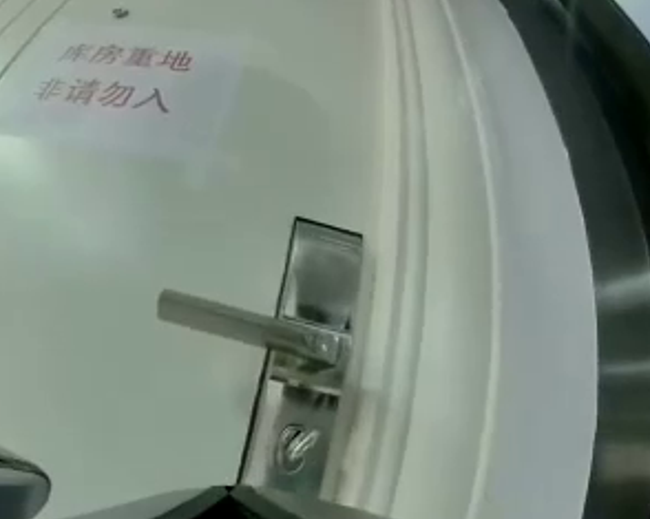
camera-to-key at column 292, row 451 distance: 23.7 centimeters
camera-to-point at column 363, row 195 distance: 36.6 centimeters
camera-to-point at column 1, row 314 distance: 20.5 centimeters
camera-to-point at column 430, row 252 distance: 32.0 centimeters
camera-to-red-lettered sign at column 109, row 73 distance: 34.4 centimeters
